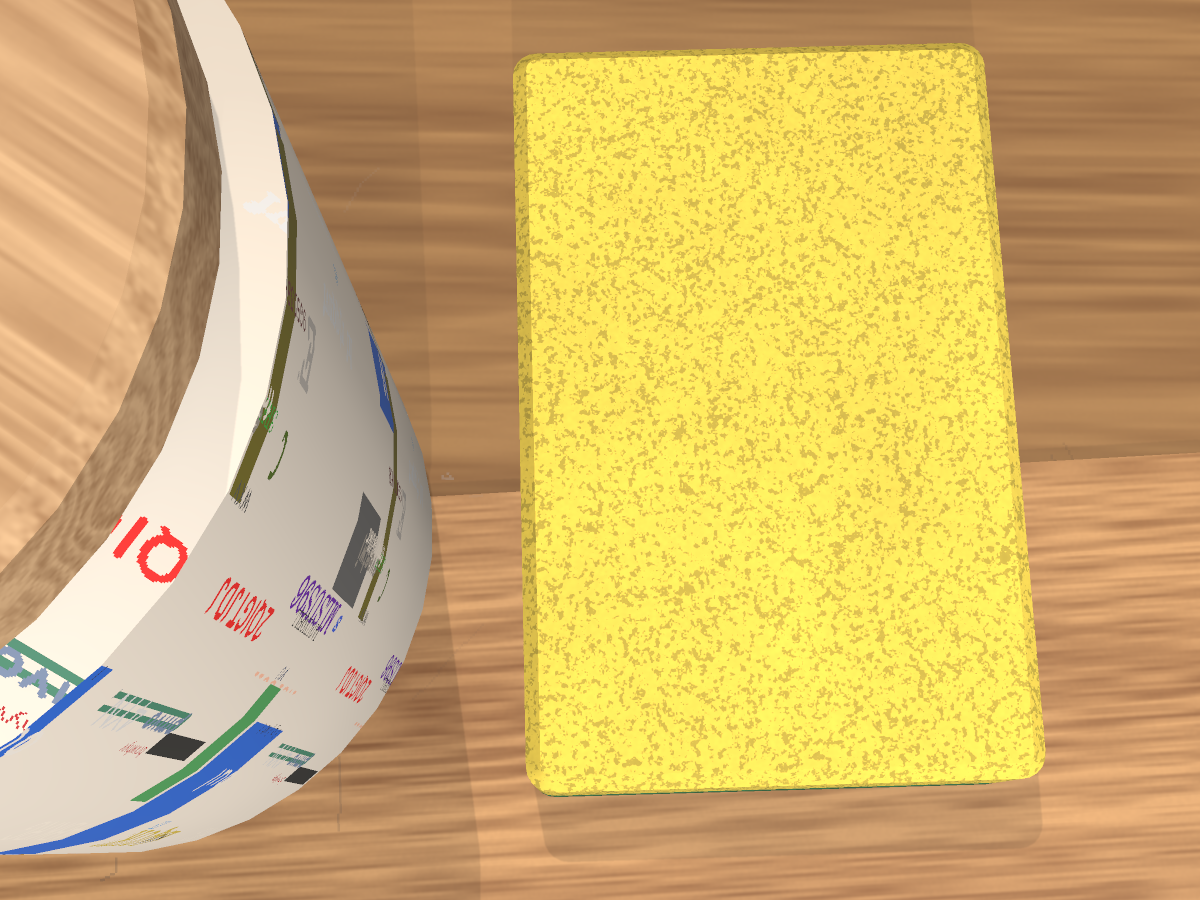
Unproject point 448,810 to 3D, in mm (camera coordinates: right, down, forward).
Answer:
(-22, 52, 241)

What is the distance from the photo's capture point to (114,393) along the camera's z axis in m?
0.107

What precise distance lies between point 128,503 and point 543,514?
0.112 meters

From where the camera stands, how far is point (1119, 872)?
0.785 ft

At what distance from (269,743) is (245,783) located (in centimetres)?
1.3

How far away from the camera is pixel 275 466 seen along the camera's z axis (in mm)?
135

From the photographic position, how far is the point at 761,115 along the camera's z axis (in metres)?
0.239

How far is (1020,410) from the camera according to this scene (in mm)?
256

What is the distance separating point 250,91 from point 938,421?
0.126 meters

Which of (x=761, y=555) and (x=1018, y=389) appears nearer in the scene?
(x=761, y=555)

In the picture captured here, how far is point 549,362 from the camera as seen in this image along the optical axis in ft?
0.757

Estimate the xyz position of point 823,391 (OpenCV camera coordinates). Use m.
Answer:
(0.031, -0.008, 0.230)

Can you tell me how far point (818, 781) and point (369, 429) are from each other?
0.271 ft

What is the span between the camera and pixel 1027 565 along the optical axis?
0.742ft

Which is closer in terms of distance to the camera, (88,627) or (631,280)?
(88,627)

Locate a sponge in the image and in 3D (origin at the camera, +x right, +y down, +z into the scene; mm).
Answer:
(767,425), at (23, -3, 229)

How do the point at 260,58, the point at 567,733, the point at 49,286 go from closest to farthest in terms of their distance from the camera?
the point at 49,286, the point at 567,733, the point at 260,58

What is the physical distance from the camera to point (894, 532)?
0.740 ft
